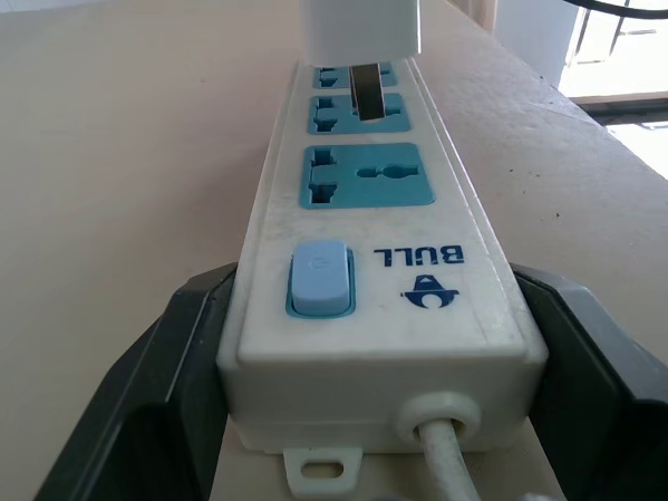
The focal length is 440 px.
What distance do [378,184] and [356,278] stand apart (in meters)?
0.034

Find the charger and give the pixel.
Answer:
[358,13]

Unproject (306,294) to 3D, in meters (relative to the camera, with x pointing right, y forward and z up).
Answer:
(-0.005, 0.079, -0.008)

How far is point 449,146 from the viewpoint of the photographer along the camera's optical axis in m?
0.126

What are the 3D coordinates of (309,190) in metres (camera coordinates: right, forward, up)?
(-0.006, 0.111, 0.015)

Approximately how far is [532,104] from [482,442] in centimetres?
18.9

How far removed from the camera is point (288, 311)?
0.079m

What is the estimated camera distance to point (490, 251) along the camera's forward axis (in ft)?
0.297

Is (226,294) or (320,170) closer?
(226,294)

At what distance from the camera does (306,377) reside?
2.94 inches

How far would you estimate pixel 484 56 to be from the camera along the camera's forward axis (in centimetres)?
27.7

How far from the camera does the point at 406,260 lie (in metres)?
0.089

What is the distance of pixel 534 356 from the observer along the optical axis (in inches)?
2.83

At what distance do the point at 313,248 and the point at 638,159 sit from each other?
0.521 feet

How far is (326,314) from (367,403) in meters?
0.018

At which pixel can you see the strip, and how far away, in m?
[381, 276], 0.086 m

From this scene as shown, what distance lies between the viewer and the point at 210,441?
0.234 ft

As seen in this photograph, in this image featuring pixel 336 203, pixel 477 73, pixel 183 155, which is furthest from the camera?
pixel 477 73
